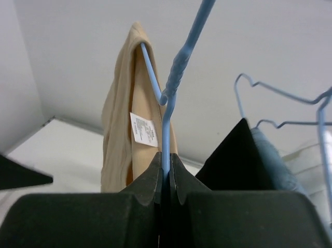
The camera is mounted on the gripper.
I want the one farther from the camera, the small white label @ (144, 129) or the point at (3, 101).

That's the point at (3, 101).

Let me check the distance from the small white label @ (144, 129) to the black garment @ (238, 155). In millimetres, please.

Around 209 mm.

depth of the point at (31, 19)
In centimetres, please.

69.6 cm from the camera.

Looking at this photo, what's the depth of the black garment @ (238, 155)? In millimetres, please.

It's 322 mm away.

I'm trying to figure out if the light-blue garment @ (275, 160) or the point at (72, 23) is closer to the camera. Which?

It looks like the light-blue garment @ (275, 160) is nearer.

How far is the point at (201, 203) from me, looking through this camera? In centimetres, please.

About 3.2 cm.

